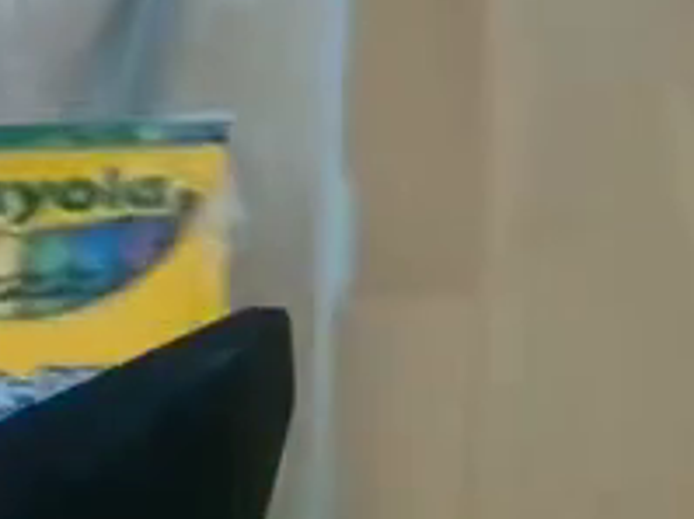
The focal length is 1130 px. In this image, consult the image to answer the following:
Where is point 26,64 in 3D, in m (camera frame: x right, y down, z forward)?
(-0.072, -0.046, 0.281)

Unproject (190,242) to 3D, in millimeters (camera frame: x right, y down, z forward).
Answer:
(-29, -4, 228)

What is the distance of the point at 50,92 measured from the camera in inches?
10.97

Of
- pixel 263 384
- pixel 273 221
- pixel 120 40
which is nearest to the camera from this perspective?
pixel 263 384

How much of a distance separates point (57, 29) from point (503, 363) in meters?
0.13

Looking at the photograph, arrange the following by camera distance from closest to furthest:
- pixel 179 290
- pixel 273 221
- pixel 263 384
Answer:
1. pixel 263 384
2. pixel 179 290
3. pixel 273 221

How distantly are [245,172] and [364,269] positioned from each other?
0.04m

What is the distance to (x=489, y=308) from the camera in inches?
10.49

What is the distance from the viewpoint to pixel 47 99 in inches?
10.95

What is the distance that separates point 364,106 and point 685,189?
8.3cm

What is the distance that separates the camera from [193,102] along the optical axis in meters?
0.28

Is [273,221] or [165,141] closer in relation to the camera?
[165,141]

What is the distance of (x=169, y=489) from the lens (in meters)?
0.09

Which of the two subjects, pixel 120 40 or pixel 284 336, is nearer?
pixel 284 336

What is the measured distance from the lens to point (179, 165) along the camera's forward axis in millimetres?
234

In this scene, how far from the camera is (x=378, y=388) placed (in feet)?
0.85

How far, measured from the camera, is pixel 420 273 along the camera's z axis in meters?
0.27

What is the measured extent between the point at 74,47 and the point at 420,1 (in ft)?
0.28

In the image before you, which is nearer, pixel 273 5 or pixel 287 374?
pixel 287 374

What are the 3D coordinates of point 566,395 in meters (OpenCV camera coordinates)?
(0.051, 0.032, 0.259)

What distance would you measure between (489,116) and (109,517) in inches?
8.41

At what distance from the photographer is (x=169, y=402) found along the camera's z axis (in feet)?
0.30

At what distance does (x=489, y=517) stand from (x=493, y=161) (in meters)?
0.09
